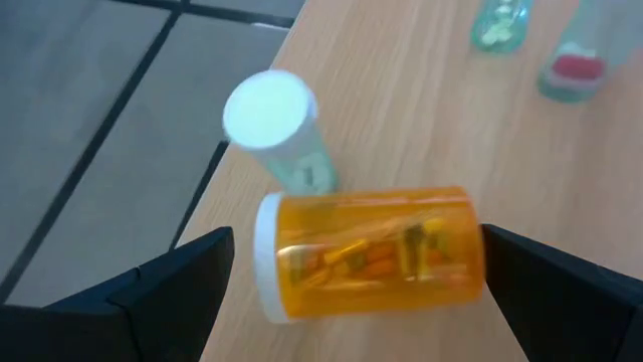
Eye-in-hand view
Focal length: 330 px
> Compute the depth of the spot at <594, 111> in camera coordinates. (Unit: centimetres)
The camera is 13.5 centimetres from the spot at <594, 111>.
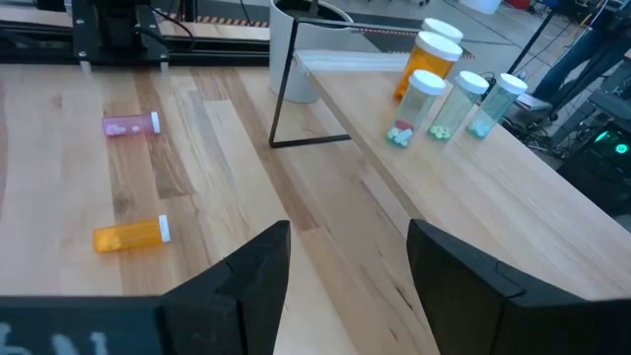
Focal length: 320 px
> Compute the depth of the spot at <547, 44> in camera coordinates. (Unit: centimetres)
The camera is 337.6 centimetres from the spot at <547, 44>.
